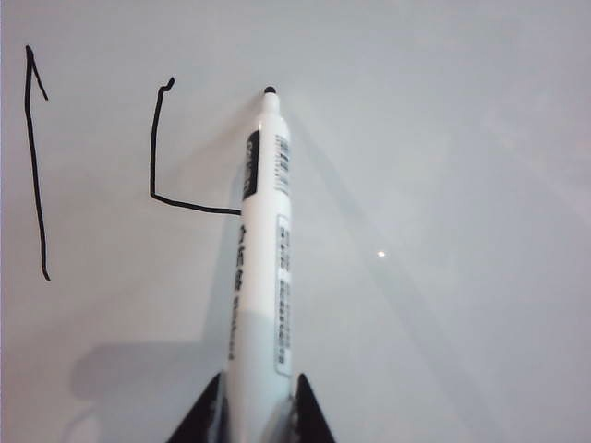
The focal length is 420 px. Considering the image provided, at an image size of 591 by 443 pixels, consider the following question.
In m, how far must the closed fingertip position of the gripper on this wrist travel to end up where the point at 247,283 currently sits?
0.02

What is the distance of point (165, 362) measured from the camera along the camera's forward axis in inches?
9.48

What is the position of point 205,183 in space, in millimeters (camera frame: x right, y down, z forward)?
(-42, -16, 187)

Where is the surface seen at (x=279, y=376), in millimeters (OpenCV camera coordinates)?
(-5, 33, 89)

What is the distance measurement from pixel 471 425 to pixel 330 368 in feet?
0.26

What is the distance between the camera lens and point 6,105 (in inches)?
7.26

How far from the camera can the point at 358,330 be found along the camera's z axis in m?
0.21

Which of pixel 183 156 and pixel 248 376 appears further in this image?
pixel 183 156

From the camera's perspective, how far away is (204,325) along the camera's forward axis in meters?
0.23

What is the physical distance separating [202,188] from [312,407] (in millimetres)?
125

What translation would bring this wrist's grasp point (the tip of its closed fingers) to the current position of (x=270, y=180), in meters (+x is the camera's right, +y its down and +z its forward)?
(0.000, -0.049, 0.024)

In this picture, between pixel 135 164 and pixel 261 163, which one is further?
pixel 135 164

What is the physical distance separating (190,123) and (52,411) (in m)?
0.22

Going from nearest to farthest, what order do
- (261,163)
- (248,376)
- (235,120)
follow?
(248,376), (261,163), (235,120)

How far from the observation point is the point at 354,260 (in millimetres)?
194

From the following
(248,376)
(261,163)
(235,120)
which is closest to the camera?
(248,376)

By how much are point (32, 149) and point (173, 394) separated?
0.510ft

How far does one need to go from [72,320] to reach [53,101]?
0.12 m

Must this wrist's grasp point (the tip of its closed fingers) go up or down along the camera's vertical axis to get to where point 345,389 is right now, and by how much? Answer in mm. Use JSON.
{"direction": "down", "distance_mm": 55}

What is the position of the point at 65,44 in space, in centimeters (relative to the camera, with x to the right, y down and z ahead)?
(-9.5, -7.1, 16.9)

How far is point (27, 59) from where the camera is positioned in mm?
171

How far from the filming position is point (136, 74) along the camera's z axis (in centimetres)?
17.1

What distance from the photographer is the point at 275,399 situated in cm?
8.6

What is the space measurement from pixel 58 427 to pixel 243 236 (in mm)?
257

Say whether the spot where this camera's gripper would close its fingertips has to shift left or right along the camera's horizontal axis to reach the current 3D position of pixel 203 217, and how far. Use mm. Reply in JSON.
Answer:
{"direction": "left", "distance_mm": 36}

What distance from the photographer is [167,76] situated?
0.17 metres

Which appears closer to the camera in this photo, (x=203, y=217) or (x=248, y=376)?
(x=248, y=376)
